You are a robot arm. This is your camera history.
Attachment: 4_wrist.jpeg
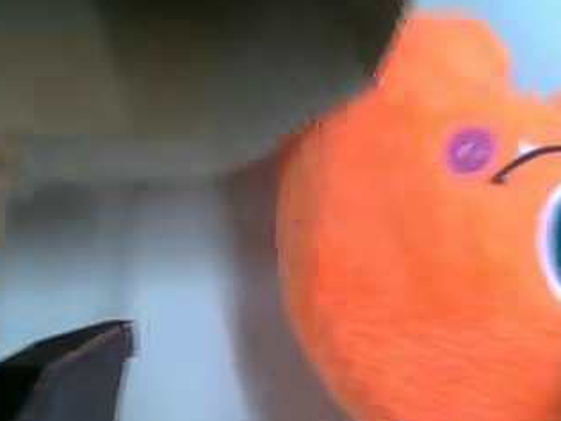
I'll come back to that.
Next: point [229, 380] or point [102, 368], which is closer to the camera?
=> point [102, 368]
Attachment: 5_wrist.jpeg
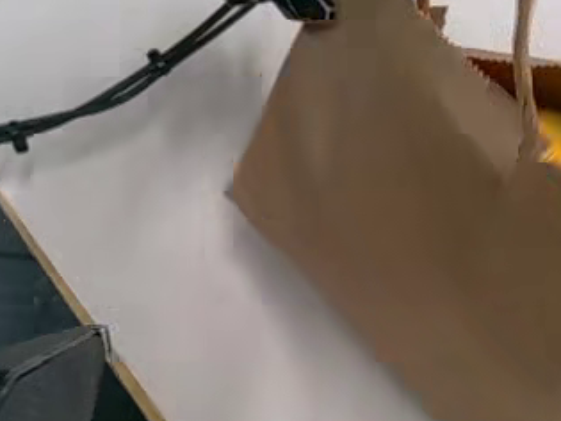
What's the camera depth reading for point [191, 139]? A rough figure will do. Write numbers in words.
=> forty-one centimetres
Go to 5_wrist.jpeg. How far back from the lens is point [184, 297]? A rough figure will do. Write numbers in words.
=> thirty-four centimetres
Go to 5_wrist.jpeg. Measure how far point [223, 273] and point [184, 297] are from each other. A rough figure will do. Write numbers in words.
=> two centimetres
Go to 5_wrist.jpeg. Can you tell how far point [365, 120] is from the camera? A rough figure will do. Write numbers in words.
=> twenty-five centimetres
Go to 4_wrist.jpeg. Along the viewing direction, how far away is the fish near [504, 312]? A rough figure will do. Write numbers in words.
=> ten centimetres
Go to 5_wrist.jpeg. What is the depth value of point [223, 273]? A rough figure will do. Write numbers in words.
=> thirty-four centimetres
